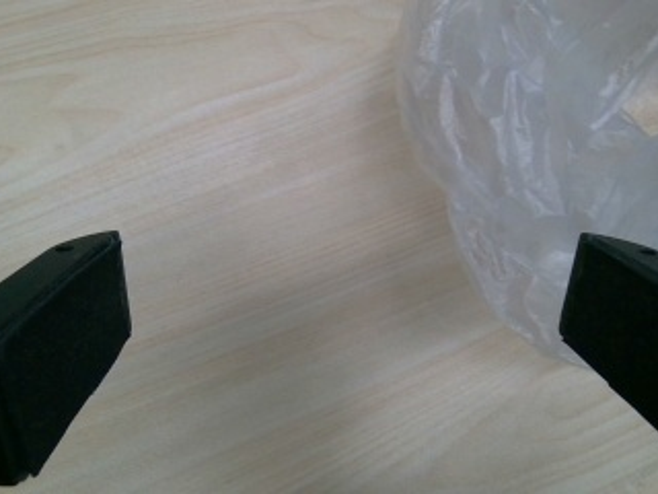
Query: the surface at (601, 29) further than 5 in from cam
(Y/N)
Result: Y
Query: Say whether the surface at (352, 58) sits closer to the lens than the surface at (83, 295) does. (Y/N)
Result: N
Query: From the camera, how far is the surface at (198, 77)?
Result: about 6.9 in
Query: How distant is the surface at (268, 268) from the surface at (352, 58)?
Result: about 3.7 in
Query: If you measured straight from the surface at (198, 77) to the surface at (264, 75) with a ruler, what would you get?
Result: about 1.0 in
